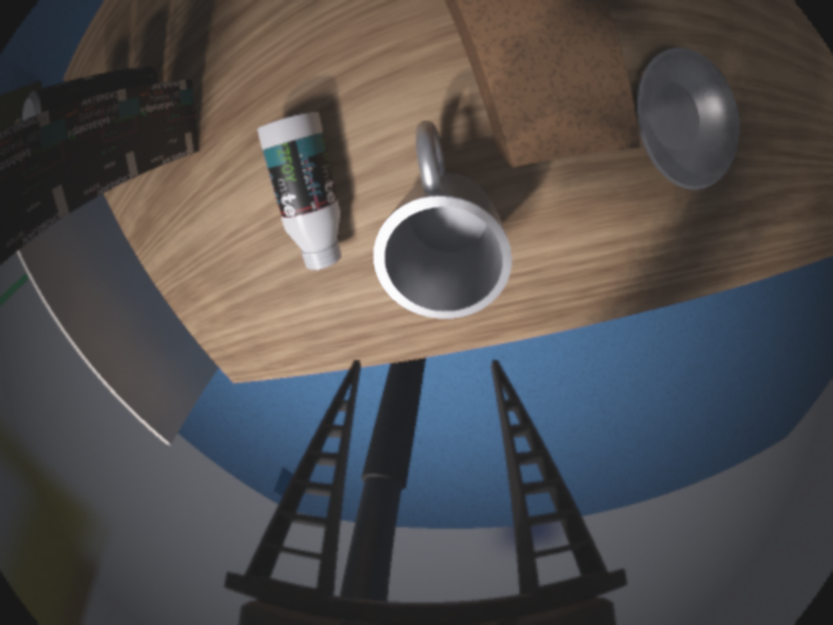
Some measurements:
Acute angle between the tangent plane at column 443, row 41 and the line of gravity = 90 degrees
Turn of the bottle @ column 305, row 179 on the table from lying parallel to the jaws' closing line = 83 degrees
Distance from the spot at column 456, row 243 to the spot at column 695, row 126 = 0.225m
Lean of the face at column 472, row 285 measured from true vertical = 1 degree
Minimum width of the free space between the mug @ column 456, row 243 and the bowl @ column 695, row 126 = 0.114m
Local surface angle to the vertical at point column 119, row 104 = 0 degrees
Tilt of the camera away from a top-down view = 39 degrees
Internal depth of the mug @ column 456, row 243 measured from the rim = 0.072m
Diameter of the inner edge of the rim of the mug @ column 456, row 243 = 0.064m
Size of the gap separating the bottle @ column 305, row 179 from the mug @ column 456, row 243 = 0.043m
